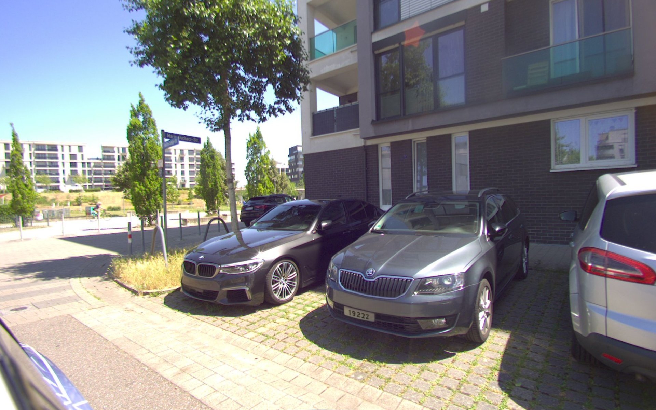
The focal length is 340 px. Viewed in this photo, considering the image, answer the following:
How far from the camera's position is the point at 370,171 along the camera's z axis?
11.7 m

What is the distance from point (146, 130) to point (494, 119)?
18.9 meters

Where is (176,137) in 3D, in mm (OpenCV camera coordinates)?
(-3270, -1431, 7587)

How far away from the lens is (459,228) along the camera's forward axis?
19.6 feet

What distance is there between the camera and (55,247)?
12.3m

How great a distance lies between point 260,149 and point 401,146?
18.3 metres

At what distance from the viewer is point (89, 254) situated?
10352mm

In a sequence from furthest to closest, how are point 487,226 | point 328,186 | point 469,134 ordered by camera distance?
point 328,186
point 469,134
point 487,226

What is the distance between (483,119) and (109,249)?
12.1 metres

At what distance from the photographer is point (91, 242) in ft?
44.2

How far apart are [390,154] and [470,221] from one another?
6740 mm

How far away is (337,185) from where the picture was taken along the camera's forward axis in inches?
498

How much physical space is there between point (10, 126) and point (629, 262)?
3308 centimetres

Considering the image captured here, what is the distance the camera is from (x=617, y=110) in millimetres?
7687

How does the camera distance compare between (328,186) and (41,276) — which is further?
(328,186)

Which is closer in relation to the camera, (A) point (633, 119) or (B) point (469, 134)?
(A) point (633, 119)

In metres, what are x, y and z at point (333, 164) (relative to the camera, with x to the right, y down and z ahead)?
(0.39, -1.41, 12.77)

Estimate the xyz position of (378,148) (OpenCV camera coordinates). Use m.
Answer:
(1.87, -1.82, 11.57)

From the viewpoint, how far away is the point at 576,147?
27.4ft

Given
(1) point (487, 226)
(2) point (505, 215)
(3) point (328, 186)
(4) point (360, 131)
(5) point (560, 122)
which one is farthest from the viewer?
(3) point (328, 186)

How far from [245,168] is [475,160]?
2122cm

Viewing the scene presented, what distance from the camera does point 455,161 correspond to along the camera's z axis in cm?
1005

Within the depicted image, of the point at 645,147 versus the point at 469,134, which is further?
the point at 469,134
